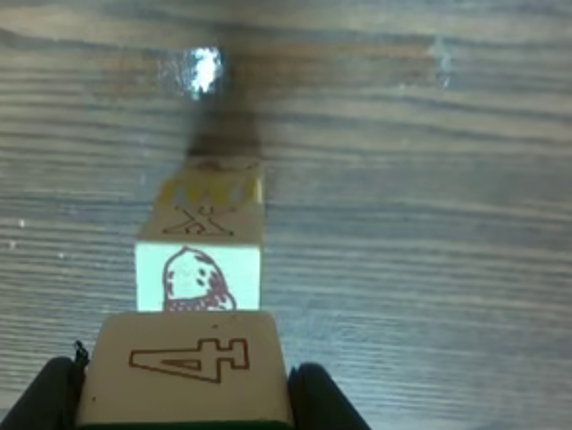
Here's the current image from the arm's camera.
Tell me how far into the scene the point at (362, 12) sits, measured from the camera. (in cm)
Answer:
Approx. 21.9 centimetres
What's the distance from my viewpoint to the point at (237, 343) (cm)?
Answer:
Approx. 8.9 centimetres
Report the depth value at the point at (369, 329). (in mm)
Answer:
Approx. 260 millimetres
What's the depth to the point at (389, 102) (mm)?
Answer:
Approx. 230 millimetres
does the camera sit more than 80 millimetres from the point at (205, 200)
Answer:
Yes
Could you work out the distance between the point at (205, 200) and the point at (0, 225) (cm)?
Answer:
Approx. 11.2 centimetres
